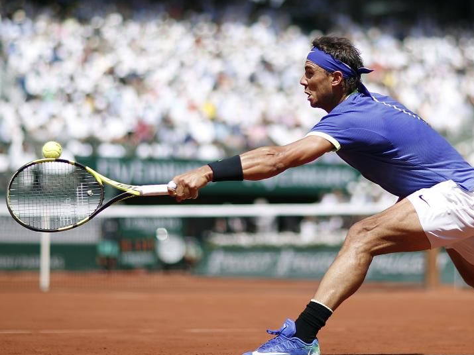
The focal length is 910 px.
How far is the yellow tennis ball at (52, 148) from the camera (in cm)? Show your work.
Edges: (41, 150), (62, 150)
True size ≈ 13.2 cm
Apparent size = 62 - 41 = 21 px
Depth = focal length × true size / apparent size = 910 × 13.2 / 21 = 572.0 cm
